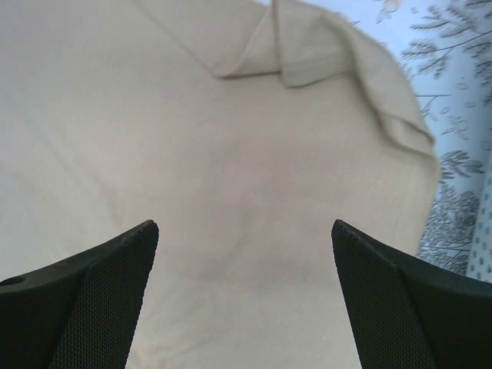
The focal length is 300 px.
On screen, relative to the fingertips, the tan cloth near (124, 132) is higher.
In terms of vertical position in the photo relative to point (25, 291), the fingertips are further up.
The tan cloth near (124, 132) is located 16.2 cm from the end effector's fingertips.
